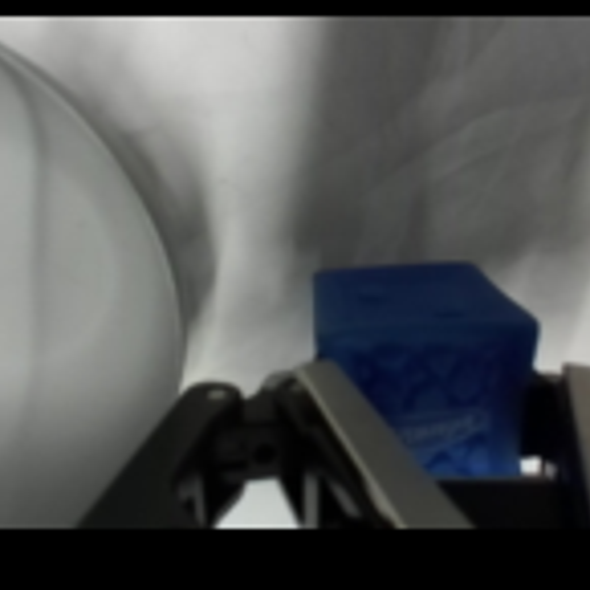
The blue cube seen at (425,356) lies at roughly 12.0 centimetres from the camera.
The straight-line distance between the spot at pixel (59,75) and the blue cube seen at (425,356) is 15.7 centimetres.
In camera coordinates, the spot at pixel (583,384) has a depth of 10.4 centimetres.
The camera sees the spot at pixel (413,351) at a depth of 12.0 centimetres.
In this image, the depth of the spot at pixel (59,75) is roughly 17.3 centimetres.
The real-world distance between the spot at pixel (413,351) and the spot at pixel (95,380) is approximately 14.3 centimetres.
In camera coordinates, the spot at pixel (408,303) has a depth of 13.3 centimetres.
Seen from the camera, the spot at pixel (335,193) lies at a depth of 18.3 centimetres.
